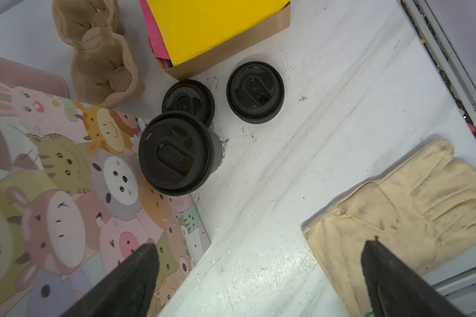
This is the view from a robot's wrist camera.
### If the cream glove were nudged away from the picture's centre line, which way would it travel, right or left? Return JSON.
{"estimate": "right"}

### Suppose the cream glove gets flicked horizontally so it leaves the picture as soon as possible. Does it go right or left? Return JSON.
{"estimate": "right"}

